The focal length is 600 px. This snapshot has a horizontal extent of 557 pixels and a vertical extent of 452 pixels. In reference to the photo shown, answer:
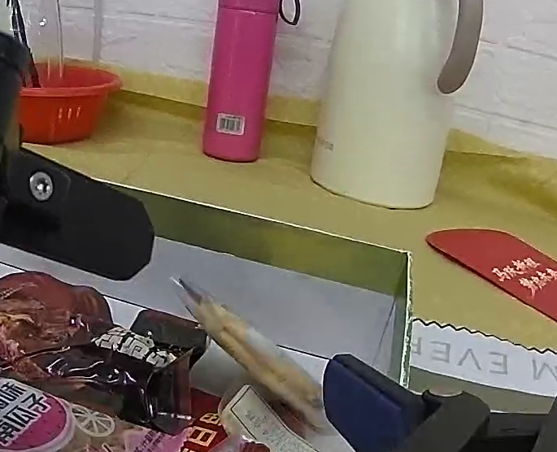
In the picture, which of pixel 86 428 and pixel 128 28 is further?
pixel 128 28

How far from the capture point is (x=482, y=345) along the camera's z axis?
35.1 centimetres

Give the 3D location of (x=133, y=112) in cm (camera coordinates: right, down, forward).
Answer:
(-17.0, -13.6, 70.1)

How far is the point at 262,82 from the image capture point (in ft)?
2.020

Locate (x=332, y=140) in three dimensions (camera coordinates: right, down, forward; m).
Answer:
(0.053, -0.083, 0.588)

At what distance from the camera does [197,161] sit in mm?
616

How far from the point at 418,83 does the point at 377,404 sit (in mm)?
463

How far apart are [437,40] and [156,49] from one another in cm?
33.8

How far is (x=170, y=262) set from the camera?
0.311 metres

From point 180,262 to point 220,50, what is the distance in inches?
14.02

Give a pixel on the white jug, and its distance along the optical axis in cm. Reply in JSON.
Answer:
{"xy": [387, 87], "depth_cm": 54.0}

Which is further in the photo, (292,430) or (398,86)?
(398,86)

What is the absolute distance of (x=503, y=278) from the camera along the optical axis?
0.449 m

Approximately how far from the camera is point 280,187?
582 mm

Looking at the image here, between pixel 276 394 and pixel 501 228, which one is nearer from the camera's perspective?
pixel 276 394

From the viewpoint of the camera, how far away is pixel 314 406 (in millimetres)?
234

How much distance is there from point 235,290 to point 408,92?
31.0 cm

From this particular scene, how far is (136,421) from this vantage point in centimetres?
20.7
